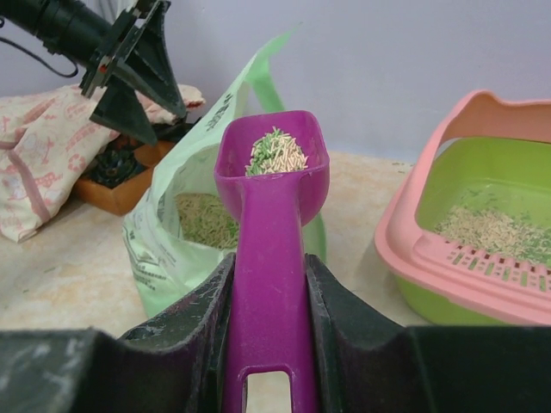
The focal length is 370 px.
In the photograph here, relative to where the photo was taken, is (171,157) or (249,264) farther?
(171,157)

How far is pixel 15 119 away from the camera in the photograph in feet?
2.128

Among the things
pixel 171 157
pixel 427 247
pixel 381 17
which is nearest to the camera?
pixel 171 157

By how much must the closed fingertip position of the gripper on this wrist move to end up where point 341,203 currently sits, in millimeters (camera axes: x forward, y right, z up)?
(438, 104, 26)

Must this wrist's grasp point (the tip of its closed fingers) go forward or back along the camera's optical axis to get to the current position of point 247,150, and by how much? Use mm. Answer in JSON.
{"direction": "forward", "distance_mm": 70}

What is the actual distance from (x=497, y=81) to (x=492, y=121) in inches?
3.54

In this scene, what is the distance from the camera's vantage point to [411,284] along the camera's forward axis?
0.363 metres

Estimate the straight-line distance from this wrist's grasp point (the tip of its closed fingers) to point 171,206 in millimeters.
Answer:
172

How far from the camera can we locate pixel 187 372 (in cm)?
5.6

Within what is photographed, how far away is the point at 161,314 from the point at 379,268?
15.99 inches

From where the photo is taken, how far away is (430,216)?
501 millimetres

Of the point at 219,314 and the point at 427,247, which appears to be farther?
the point at 427,247

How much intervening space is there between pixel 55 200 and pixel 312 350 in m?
0.606

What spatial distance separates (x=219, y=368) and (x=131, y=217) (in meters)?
0.319

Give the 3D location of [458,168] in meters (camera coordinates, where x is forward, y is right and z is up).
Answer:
(0.563, 0.282, 0.059)

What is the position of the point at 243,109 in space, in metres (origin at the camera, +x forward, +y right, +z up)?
(0.301, -0.026, 0.078)

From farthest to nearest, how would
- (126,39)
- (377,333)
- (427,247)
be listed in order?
(126,39) → (427,247) → (377,333)

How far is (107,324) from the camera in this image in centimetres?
42.5

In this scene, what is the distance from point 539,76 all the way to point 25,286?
2.564 ft

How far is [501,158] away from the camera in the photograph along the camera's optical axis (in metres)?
0.554

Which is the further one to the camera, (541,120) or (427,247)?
(541,120)

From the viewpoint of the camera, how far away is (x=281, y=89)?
768 mm

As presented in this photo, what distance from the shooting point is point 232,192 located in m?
0.163

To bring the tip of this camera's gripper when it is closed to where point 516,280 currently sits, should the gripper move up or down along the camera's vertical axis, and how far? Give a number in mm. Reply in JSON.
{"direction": "down", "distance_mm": 39}

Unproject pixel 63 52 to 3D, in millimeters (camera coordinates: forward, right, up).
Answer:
(386, -218, 158)

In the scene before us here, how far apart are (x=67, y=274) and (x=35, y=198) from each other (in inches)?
6.04

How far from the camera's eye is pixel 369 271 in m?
0.456
